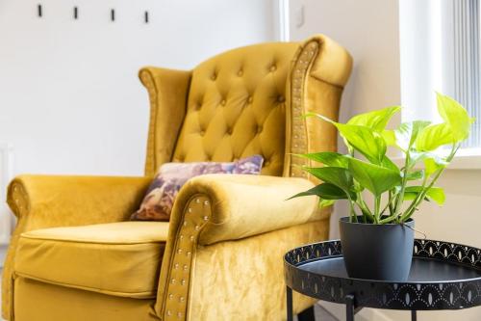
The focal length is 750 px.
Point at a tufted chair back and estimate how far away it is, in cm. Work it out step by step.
Location: (247, 106)
Endpoints: (149, 129), (345, 81)
Size in pixels = sqrt((345 - 149)^2 + (129 - 81)^2) = 202 px
Physical size ≈ 72.7 cm
Depth = focal length * physical size / size in pixels = 750 * 72.7 / 202 = 269.9 cm
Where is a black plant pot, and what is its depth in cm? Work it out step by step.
Location: (377, 250)
Endpoints: (341, 241), (412, 257)
Size in pixels = sqrt((412 - 341)^2 + (257 - 241)^2) = 73 px
Physical size ≈ 14.7 cm
Depth = focal length * physical size / size in pixels = 750 * 14.7 / 73 = 151.0 cm
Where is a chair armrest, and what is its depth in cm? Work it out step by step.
Location: (224, 223)
Endpoints: (161, 267), (303, 178)
Size in pixels = sqrt((303 - 161)^2 + (267 - 178)^2) = 168 px
Physical size ≈ 41.9 cm
Depth = focal length * physical size / size in pixels = 750 * 41.9 / 168 = 187.1 cm
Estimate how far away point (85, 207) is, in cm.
247.8
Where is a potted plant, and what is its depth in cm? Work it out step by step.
Location: (385, 184)
Endpoints: (346, 269), (437, 93)
Size in pixels = sqrt((437 - 346)^2 + (269 - 93)^2) = 198 px
Physical size ≈ 39.7 cm
Depth = focal length * physical size / size in pixels = 750 * 39.7 / 198 = 150.4 cm
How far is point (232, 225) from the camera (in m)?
1.857
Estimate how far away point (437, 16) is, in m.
2.299
